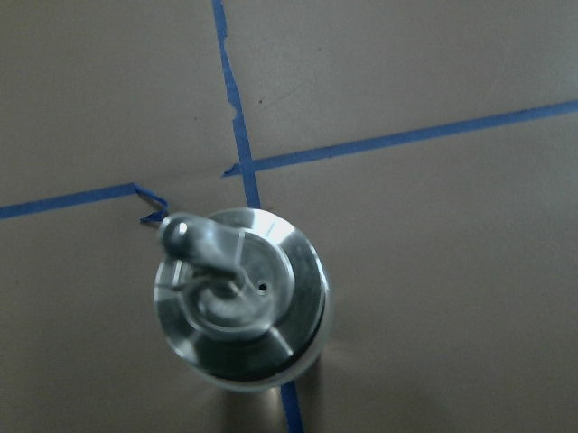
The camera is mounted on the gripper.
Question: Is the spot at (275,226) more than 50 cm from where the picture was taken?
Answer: No.

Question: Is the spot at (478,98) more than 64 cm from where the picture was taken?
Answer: No.

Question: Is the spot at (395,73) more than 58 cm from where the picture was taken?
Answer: No.

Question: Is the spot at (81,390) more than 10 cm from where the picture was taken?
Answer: Yes.

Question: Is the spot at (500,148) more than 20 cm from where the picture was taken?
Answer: Yes.

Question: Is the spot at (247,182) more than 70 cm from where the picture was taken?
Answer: No.

